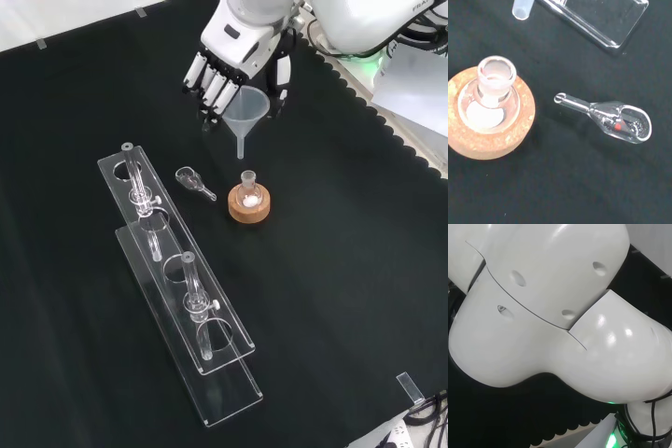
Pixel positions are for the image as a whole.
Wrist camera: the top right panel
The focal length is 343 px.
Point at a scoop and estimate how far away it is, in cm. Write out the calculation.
Position in the image: (612, 117)
Edges: (554, 97), (651, 131)
Span in pixels = √((651 − 554)² + (131 − 97)²) = 103 px
Actual span ≈ 10.9 cm
Distance = focal length × actual span / span in pixels = 343 × 10.9 / 103 = 36.3 cm
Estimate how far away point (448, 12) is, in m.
0.352
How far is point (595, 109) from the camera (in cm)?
35.6
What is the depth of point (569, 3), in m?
0.414
